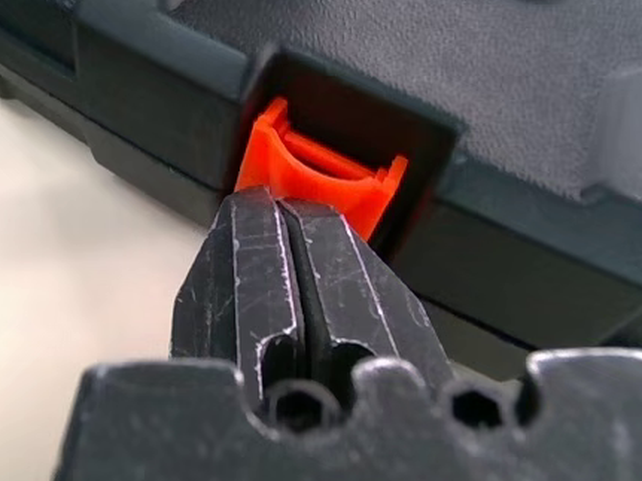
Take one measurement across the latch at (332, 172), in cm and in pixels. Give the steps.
True size ≈ 2.8 cm
Opposite edges: (248, 139), (393, 196)
Apparent size = √((393 - 248)² + (196 - 139)²) = 156 px
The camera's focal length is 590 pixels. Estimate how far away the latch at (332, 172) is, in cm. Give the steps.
Distance from the camera = focal length × true size / apparent size = 590 × 2.8 / 156 = 10.6 cm
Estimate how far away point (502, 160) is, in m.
0.095
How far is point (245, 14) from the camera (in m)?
0.113
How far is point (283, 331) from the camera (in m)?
0.061
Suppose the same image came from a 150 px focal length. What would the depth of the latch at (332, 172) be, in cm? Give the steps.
Distance from the camera = focal length × true size / apparent size = 150 × 2.8 / 156 = 2.7 cm
